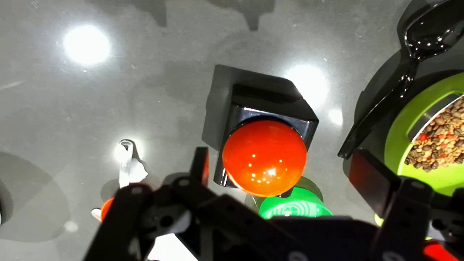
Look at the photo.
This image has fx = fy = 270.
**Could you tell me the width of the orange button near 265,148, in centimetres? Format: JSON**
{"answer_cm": 8.5}

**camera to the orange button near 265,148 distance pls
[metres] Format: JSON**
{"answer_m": 0.258}

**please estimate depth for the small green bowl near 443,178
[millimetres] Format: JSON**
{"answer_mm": 363}

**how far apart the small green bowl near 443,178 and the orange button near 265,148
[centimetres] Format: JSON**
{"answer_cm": 28.2}

